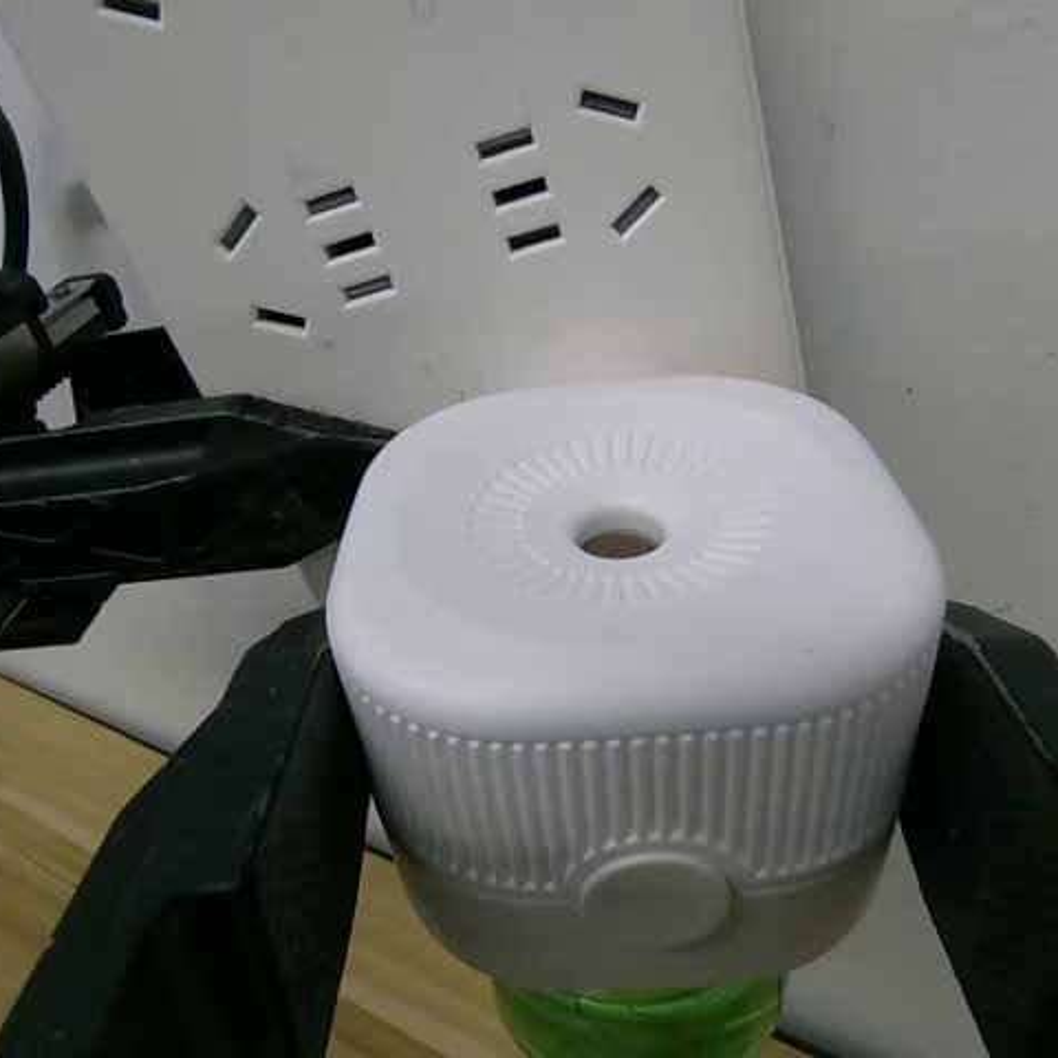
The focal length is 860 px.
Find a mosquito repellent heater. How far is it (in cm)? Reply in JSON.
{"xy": [633, 664], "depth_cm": 6.7}
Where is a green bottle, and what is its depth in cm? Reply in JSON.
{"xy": [638, 1023], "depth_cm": 9.3}
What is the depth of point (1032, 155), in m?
0.127
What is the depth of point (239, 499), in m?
0.125
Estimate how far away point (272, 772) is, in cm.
6.5
